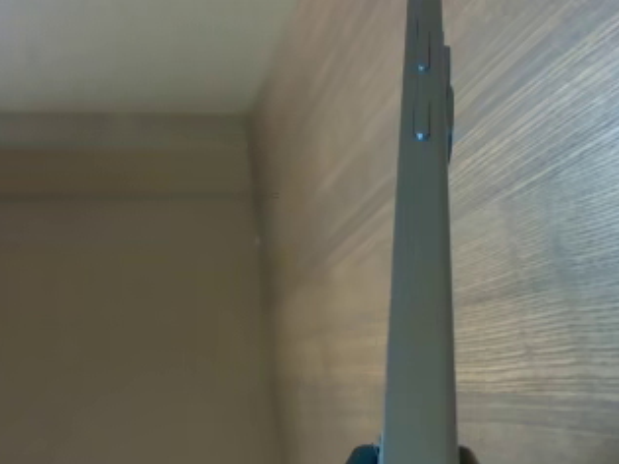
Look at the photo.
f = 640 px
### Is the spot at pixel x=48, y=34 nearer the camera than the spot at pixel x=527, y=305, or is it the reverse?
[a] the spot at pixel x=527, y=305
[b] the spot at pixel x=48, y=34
a

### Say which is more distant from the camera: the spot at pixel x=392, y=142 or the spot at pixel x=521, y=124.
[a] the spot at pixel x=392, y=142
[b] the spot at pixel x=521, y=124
a

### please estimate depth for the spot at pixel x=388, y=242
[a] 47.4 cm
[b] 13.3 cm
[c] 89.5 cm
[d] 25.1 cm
a

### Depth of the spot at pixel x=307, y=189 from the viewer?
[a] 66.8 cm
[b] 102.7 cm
a

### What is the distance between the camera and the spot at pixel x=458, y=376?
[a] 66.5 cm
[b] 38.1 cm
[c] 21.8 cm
b

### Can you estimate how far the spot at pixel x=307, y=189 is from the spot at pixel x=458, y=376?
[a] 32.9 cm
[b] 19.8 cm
a

